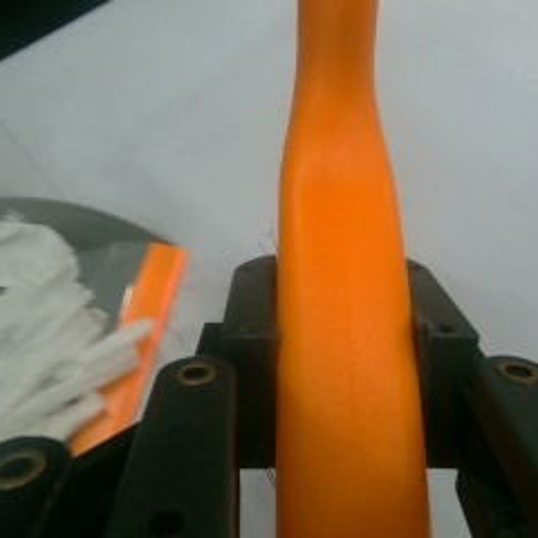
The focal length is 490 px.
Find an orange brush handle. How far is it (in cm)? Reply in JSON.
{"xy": [353, 465], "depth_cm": 7.1}
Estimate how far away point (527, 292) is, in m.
0.187
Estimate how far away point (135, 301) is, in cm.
21.1
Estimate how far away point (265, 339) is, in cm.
7.7
